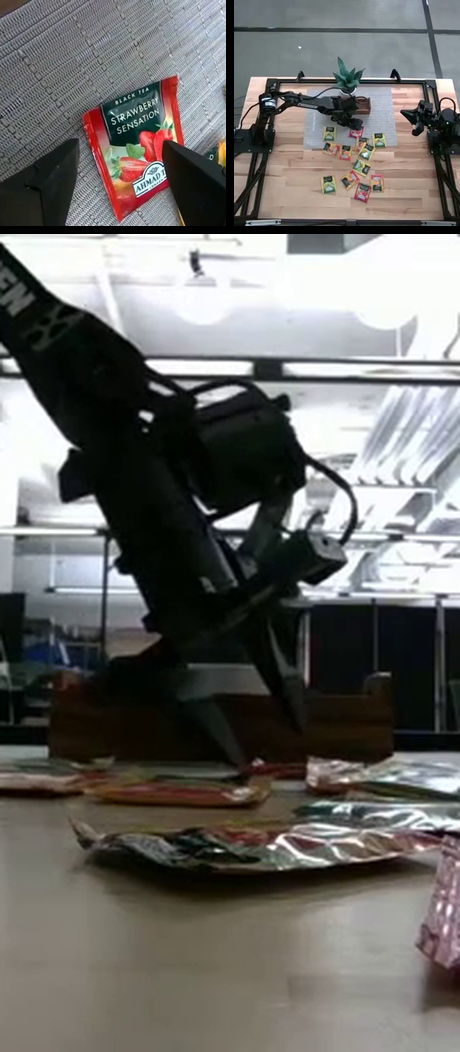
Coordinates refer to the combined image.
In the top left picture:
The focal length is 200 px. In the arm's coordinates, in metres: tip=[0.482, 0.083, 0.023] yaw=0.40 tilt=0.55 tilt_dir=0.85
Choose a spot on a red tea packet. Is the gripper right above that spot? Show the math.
Red tea packet: at (136, 147)
Where the gripper would land: (116, 146)
Gap right in the image ≈ 0.013 m
Gap up in the image ≈ -0.002 m
Image right, in the arm's axes = (cos(yaw), sin(yaw)) = (cos(0.40), sin(0.40)) = (0.921, 0.389)
Image up, in the arm's axes = (-sin(yaw), cos(yaw)) = (-0.389, 0.921)
Move = gap right * image right + gap up * image up = 0.013 * (0.921, 0.389) + (-0.002) * (-0.389, 0.921) = (0.013, 0.003) m
New position = tip + move = (0.482, 0.083) + (0.013, 0.003) = (0.495, 0.086) m
Distance to move = sqrt(0.013^2 + 0.003^2) = 0.013 m
Lined up (within 0.02 m)? 0.013 < 0.02, so yes
